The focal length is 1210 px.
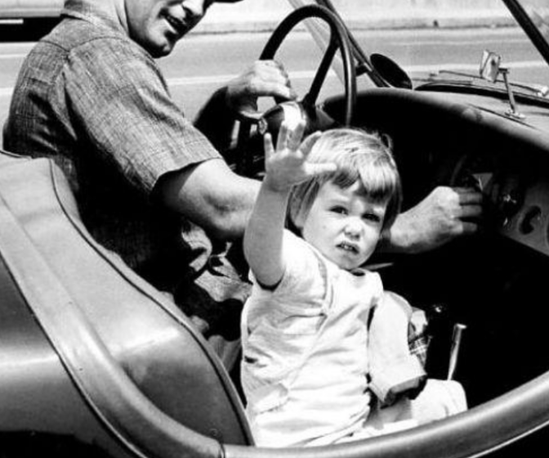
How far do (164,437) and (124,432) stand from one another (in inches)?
2.1

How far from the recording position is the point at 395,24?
498cm

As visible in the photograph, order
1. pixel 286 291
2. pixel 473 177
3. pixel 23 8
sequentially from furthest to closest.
1. pixel 23 8
2. pixel 473 177
3. pixel 286 291

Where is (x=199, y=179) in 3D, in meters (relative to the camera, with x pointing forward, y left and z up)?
(2.24, 0.14, 0.09)

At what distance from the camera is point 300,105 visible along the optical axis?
2939 millimetres

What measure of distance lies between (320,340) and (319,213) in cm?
25

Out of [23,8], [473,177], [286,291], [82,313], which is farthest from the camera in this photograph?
[23,8]

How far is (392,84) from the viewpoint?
11.6ft

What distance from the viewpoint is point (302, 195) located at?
7.45ft

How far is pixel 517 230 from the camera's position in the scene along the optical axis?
2817mm

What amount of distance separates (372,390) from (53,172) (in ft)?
2.25

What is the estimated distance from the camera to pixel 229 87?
3203mm

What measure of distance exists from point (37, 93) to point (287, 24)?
3.19 feet

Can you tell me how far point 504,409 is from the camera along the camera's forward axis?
1791 mm

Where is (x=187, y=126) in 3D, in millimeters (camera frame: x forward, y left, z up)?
(2269, 163, 192)

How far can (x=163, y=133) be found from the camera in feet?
7.34

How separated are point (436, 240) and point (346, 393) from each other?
2.02 feet

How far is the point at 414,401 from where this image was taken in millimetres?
2229

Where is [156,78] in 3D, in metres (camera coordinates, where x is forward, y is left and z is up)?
(2.33, 0.23, 0.29)

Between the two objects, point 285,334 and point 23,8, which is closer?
point 285,334

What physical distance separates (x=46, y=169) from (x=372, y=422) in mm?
736

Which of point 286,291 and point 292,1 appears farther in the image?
point 292,1

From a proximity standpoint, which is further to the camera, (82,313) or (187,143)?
(187,143)
